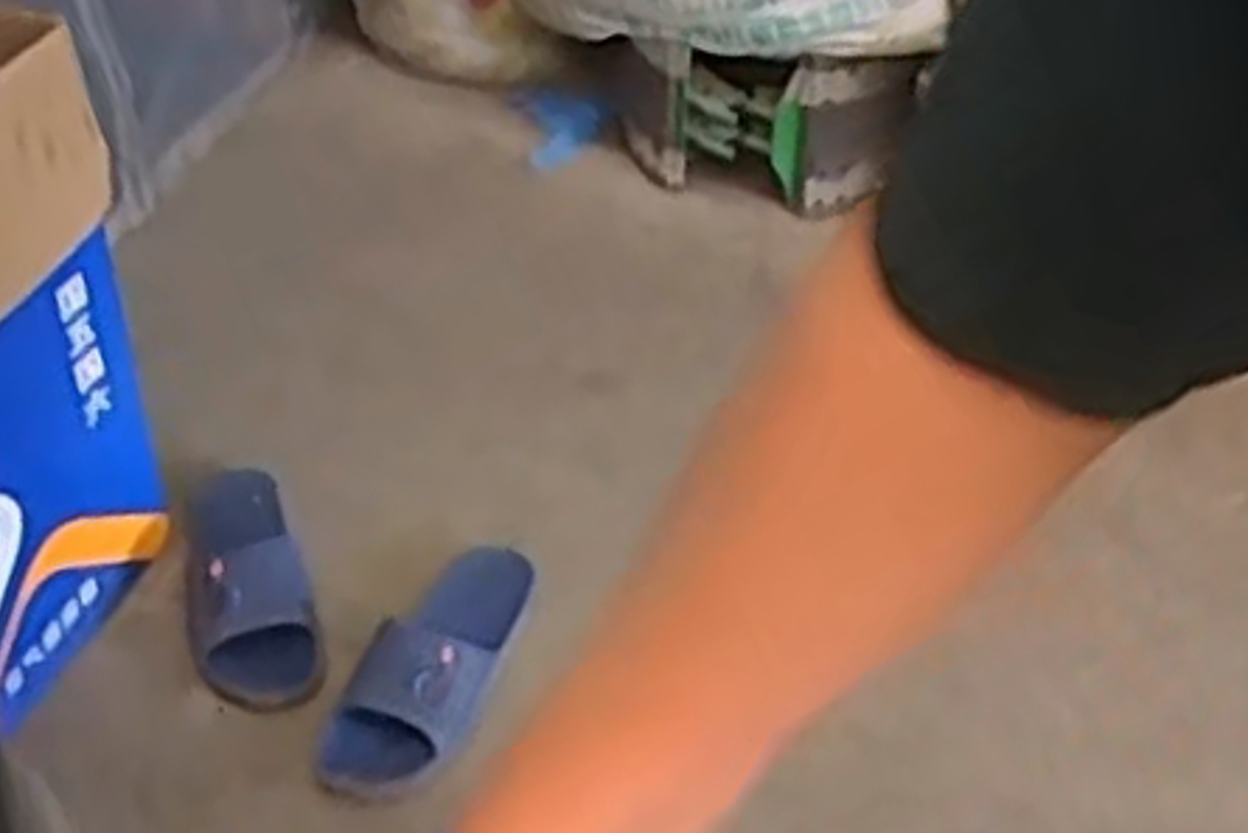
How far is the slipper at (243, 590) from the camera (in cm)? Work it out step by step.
Edge pixels: (223, 468), (268, 712)
Real span parallel to the image plane ≈ 21.0 cm
Span in the image = √((268 − 223)² + (712 − 468)²) = 248 px
Focal length ≈ 1680 px
Depth = focal length × real span ÷ span in the image = 1680 × 21.0 ÷ 248 = 142.3 cm
